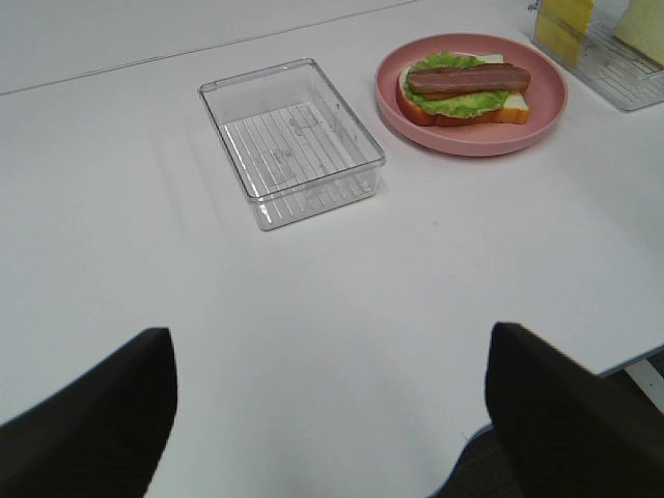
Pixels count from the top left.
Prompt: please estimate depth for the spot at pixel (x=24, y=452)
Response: I'd say 0.070 m.

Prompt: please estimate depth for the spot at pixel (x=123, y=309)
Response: I'd say 0.422 m.

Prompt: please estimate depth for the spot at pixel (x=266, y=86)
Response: I'd say 0.576 m.

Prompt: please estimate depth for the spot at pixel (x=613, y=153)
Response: I'd say 0.535 m.

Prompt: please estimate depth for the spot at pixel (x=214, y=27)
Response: I'd say 0.728 m.

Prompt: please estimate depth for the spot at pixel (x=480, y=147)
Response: I'd say 0.517 m.

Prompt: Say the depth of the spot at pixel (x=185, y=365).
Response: 0.388 m or so.

